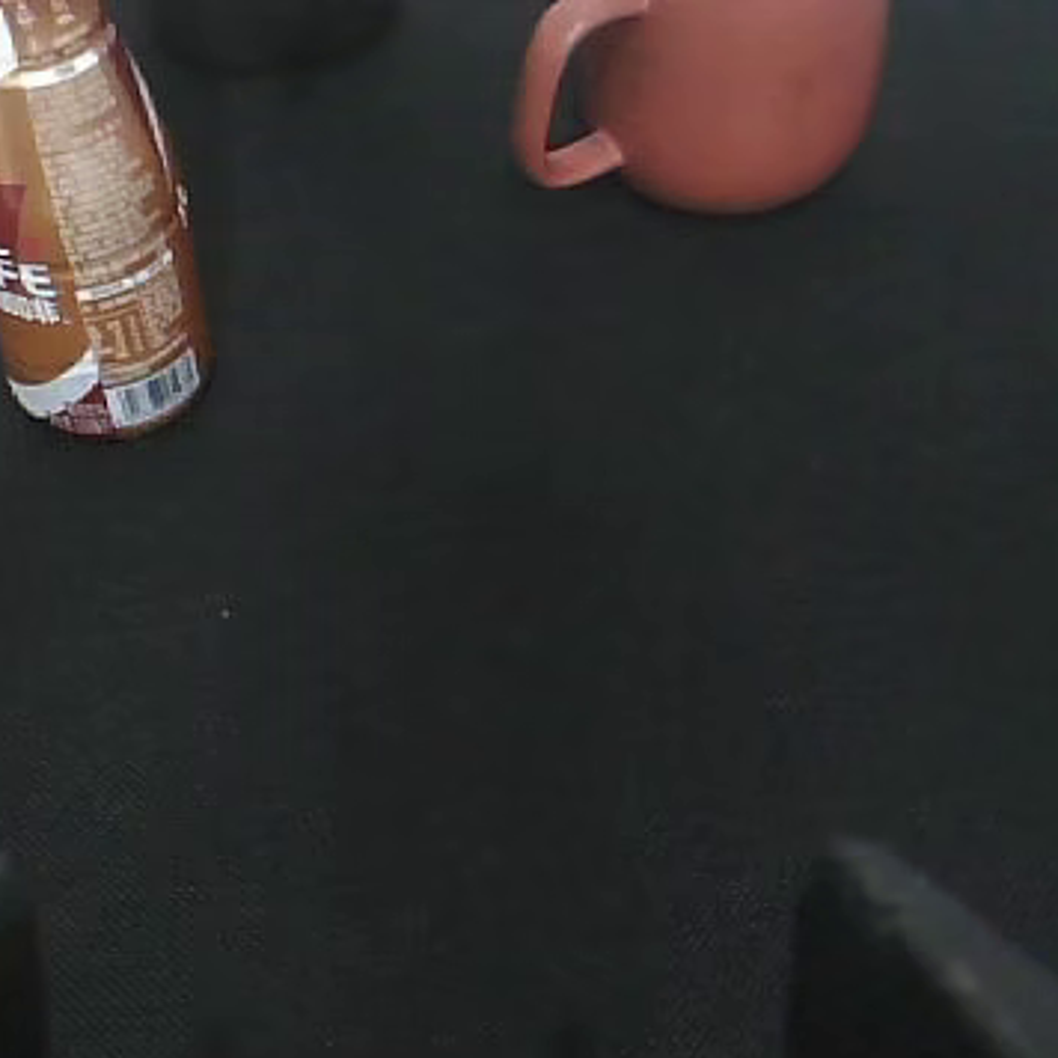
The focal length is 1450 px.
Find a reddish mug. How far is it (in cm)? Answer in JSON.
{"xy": [714, 99], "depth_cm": 33.3}
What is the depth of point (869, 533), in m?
0.296
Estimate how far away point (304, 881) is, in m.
0.253
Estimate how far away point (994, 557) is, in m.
0.290
